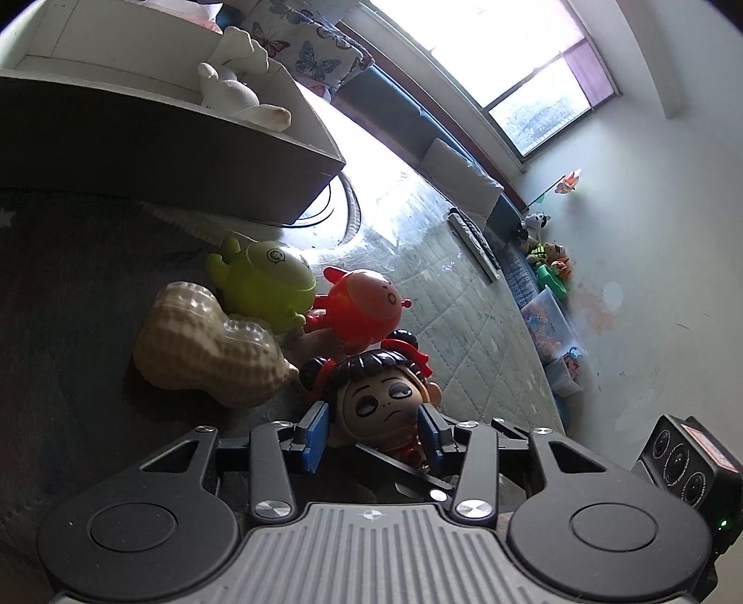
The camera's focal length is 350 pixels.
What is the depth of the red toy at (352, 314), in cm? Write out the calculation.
Actual size ≈ 4.8 cm
Edge pixels: (339, 339), (376, 272)
Apparent size = √((376 - 339)² + (339 - 272)²) = 77 px
Depth = focal length · actual size / apparent size = 350 · 4.8 / 77 = 21.8 cm
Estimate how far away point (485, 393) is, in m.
0.36
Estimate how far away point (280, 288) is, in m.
0.16
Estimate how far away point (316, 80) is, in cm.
129.0
